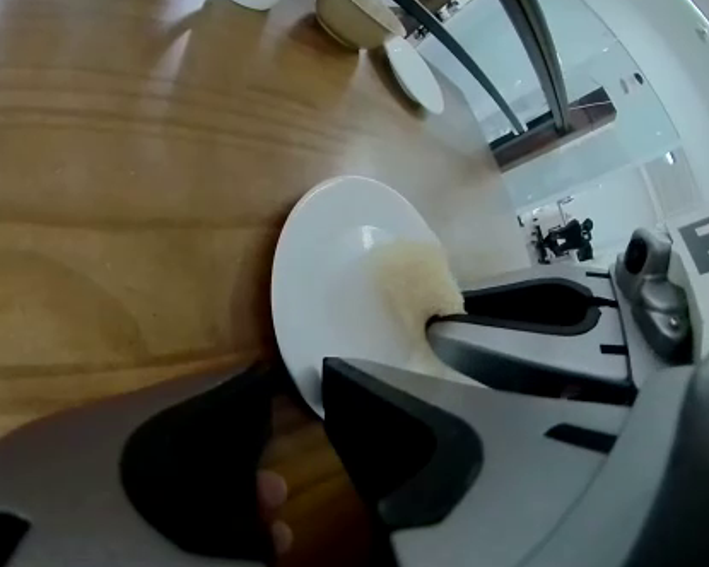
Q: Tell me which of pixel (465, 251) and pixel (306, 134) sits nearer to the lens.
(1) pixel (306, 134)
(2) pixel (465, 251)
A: 1
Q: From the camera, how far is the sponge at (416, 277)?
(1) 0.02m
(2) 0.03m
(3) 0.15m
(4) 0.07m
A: 3
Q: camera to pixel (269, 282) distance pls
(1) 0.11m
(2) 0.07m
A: 1
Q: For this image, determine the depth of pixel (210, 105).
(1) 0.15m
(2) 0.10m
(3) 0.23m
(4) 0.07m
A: 2
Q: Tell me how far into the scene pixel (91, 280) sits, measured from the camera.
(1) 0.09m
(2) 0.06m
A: 2
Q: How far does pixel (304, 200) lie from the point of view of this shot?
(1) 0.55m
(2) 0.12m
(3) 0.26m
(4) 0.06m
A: 2
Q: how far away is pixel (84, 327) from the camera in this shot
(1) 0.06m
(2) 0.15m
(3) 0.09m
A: 1
